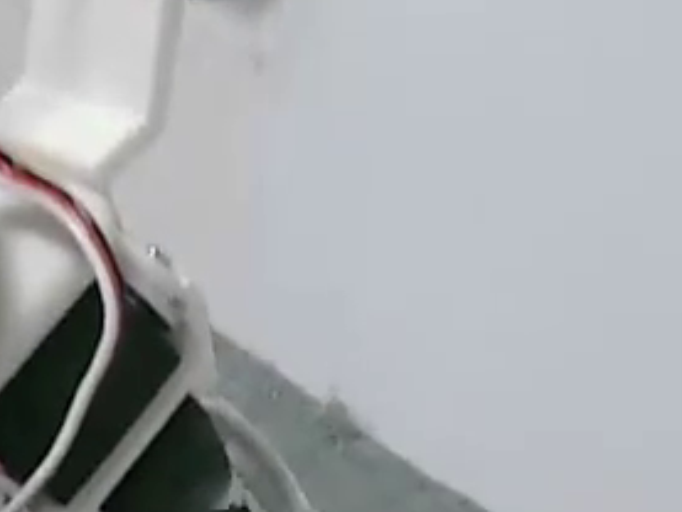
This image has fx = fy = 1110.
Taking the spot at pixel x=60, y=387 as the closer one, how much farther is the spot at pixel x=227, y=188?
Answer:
It's 55.3cm deeper.
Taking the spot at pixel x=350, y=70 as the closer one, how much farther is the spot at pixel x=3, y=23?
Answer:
It's 23.7cm deeper.
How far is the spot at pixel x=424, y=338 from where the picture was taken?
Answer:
Close to 62.3cm.
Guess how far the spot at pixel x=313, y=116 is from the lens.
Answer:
The depth is 67.5cm.
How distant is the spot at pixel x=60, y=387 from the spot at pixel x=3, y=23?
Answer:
Looks like 77.1cm.
